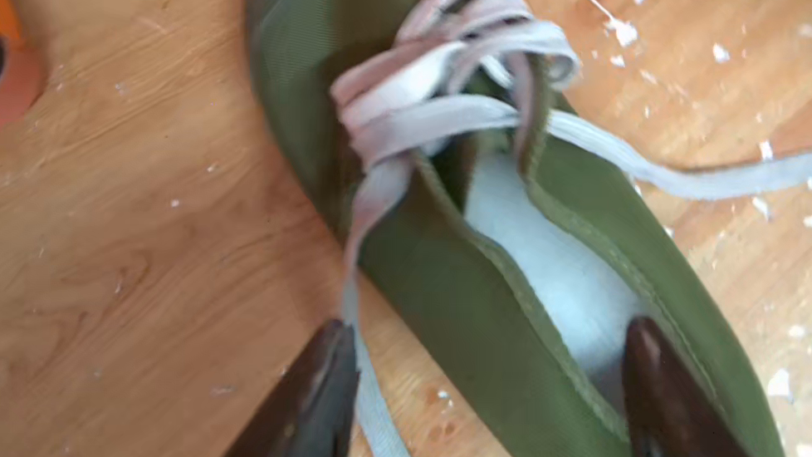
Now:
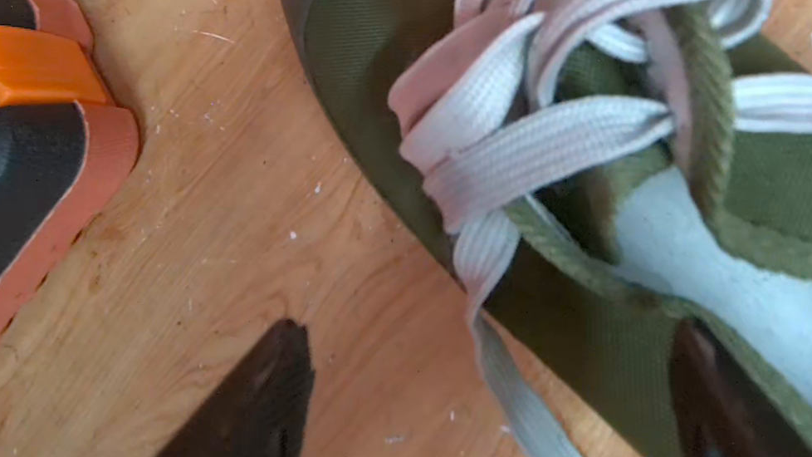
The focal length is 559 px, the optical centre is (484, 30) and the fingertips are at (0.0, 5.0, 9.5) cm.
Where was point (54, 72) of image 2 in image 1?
out of view
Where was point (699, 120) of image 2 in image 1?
[533, 116]
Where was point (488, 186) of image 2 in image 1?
[408, 133]
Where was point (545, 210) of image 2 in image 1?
[430, 164]
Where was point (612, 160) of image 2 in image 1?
[484, 130]
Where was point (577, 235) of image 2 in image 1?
[446, 184]
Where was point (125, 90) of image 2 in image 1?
[36, 44]
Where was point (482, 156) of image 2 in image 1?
[408, 116]
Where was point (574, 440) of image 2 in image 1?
[383, 392]
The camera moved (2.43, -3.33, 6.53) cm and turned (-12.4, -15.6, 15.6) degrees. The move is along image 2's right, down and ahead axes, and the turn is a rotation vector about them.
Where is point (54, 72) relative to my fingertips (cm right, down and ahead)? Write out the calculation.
Match in image 1: out of view, so can't triangulate
Depth: about 21.4 cm
Right of the camera = (x - centre x) * depth / focal length = (54 - 484) * 21.4 / 559 = -16.5 cm
Down from the camera = (y - centre y) * depth / focal length = (72 - 30) * 21.4 / 559 = 1.6 cm
From the fingertips = (right, down, depth) - fingertips = (-16.5, 1.6, 21.4) - (0.0, 5.0, 9.5) = (-16.5, -3.4, 11.9) cm
Would closing now pinch that exact spot? no
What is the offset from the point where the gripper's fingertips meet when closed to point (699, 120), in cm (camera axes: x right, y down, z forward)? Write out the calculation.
Match in image 1: (533, 116)
Lens distortion: small
Without the rotation = (533, 116) rotated by (12.4, 15.6, -15.6) degrees = (698, -42)
Shift in y = -42 - 120 = -162 px
Pixels from centre = -42 - 30 = -72 px
Depth = (focal length * move down - pixels from centre * move ahead) / shift = (559 * (-3.33) - (-72) * 6.53) / (-162) = (-1861.47 - (-470.16)) / (-162) = -1391.31 / (-162) = 8.6 cm
Right of the camera = (x - centre x) * depth / focal length = (699 - 484) * 8.6 / 559 = 3.3 cm
Down from the camera = (y - centre y) * depth / focal length = (120 - 30) * 8.6 / 559 = 1.4 cm
From the fingertips = (right, down, depth) - fingertips = (3.3, 1.4, 8.6) - (0.0, 5.0, 9.5) = (3.3, -3.6, -0.9) cm
Would closing now pinch that exact spot? no
